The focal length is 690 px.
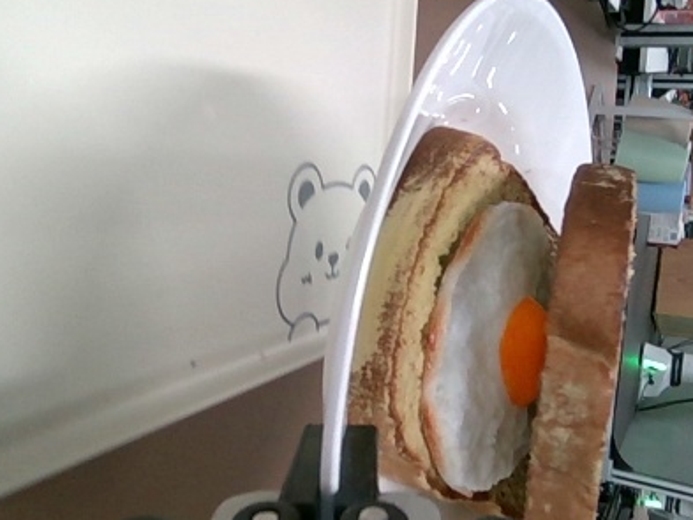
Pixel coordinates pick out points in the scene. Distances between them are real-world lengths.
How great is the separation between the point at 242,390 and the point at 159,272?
0.092 meters

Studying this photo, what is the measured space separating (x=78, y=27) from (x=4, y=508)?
0.553 feet

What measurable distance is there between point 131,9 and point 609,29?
114.5 cm

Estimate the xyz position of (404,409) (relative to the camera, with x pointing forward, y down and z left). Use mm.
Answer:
(187, 40, -16)

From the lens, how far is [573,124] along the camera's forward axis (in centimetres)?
27.5

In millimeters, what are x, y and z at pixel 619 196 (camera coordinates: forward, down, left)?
(187, -18, -76)

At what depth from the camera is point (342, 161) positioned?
1.354 feet

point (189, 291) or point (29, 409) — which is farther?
point (189, 291)

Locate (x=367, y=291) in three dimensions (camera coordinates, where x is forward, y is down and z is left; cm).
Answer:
(18.7, 0.8, -0.6)

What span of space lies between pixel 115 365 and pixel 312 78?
0.606ft

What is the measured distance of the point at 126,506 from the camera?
29.7 cm

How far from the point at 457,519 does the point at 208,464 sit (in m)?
0.170

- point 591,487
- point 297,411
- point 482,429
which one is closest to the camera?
point 591,487

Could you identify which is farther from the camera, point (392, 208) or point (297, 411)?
point (297, 411)

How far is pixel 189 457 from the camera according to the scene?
1.075ft

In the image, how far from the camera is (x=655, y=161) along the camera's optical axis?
3.405ft

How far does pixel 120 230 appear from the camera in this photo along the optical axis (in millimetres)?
270

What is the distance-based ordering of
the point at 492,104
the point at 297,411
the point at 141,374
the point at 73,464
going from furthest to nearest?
1. the point at 297,411
2. the point at 141,374
3. the point at 73,464
4. the point at 492,104

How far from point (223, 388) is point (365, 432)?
0.638 feet

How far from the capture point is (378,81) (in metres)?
0.439

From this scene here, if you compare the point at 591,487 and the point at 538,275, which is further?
the point at 538,275

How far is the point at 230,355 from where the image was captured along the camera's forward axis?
1.123ft

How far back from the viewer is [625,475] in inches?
80.45
